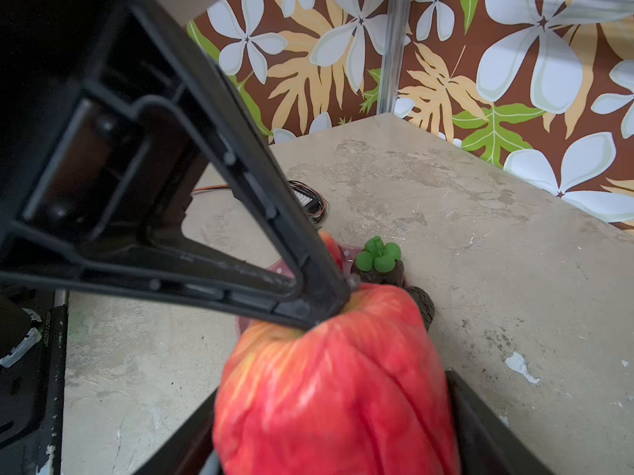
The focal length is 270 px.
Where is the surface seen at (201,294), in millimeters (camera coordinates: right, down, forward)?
(-31, 14, 75)

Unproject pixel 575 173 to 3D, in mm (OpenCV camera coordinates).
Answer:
(460, -106, 436)

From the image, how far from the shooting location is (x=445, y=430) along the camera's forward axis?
69 millimetres

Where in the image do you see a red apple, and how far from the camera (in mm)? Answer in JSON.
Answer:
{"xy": [330, 390], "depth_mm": 60}

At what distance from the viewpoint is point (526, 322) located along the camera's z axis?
11.20 inches

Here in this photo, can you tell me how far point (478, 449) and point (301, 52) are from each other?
26.19 inches

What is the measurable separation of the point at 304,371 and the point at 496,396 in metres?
0.269

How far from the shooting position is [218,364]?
0.277 m

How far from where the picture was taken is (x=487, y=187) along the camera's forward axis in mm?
465

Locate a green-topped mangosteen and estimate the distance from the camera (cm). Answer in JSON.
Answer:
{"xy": [378, 257], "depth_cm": 26.9}

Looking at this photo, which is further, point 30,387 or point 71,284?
point 30,387

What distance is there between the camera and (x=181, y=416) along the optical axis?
9.74 inches

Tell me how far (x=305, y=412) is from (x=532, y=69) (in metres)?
0.626

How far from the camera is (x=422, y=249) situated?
36.8 cm

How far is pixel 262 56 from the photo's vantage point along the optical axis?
0.543m

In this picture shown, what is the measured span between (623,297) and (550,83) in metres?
0.341

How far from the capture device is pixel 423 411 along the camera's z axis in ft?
0.214

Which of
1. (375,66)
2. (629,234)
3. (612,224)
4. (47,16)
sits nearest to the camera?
(47,16)

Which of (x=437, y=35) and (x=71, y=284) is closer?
(x=71, y=284)
